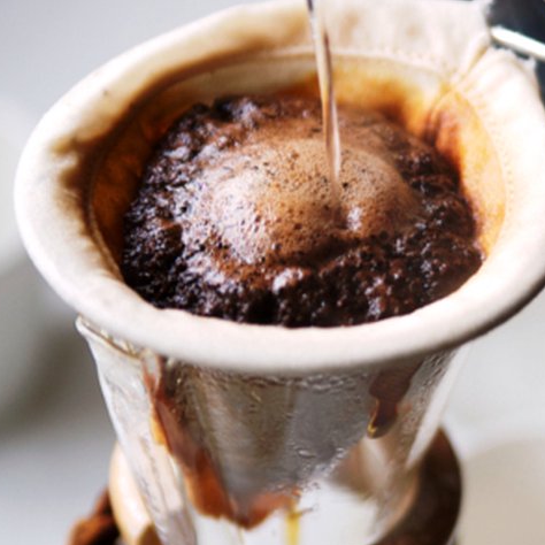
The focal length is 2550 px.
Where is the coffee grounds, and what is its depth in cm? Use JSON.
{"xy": [294, 220], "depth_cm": 48.8}
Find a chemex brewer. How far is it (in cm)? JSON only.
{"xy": [279, 500], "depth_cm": 52.5}
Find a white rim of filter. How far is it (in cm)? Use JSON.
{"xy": [297, 345], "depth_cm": 45.6}
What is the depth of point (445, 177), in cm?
51.1
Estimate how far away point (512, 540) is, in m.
0.79
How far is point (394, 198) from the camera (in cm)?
49.8
